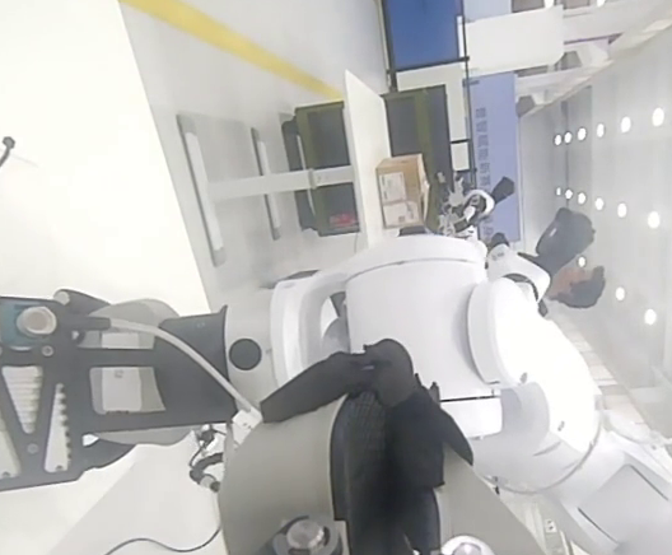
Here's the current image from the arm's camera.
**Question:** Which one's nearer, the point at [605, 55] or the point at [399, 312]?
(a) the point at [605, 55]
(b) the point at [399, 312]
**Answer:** b

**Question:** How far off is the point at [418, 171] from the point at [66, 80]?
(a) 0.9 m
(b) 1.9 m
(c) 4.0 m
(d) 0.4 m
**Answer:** b

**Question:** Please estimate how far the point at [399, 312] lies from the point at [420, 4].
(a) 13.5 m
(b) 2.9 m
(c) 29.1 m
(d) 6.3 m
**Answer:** d

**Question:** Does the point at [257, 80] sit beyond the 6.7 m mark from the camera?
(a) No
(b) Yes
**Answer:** a

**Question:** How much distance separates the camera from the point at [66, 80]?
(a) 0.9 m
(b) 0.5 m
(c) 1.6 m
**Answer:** b

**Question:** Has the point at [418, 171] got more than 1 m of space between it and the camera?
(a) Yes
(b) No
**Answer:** a

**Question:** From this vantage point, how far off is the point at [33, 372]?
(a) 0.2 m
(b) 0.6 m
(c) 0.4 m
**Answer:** a

